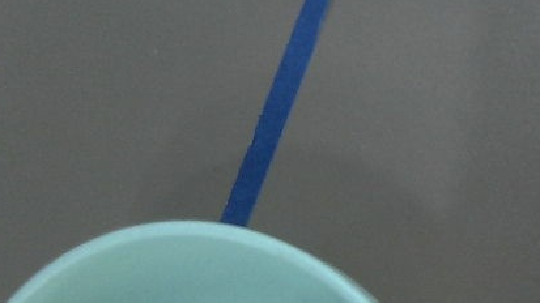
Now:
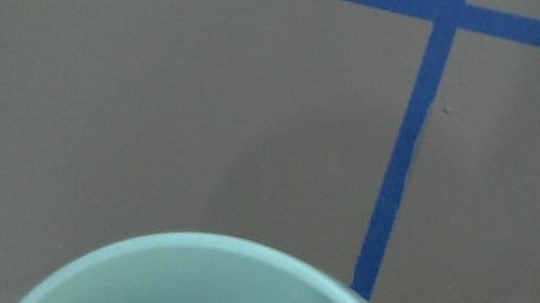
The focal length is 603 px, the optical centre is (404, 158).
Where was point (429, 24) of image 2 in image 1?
out of view
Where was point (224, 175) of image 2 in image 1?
[108, 26]
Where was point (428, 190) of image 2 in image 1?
[345, 38]
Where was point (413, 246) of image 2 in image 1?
[324, 102]
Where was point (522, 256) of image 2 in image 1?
[449, 112]
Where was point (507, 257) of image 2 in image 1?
[432, 114]
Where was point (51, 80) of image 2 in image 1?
out of view
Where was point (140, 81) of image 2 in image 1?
out of view
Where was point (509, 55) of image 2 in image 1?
out of view
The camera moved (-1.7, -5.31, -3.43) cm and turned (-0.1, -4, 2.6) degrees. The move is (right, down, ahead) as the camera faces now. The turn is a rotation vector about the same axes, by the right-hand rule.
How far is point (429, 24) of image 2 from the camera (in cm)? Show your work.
In image 1: out of view, so can't triangulate
Estimated depth ≈ 24.7 cm
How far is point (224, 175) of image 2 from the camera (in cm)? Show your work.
In image 1: (108, 26)
Lens distortion: small
Corrected for the turn = (108, 26) rotated by (0.1, 4, -2.6) degrees = (153, 41)
Shift in y = 41 - 175 = -134 px
Pixels from centre = 41 - 158 = -117 px
Depth = (focal length * move down - pixels from centre * move ahead) / shift = (603 * (-5.31) - (-117) * (-3.43)) / (-134) = (-3201.93 - 401.31) / (-134) = -3603.24 / (-134) = 26.9 cm
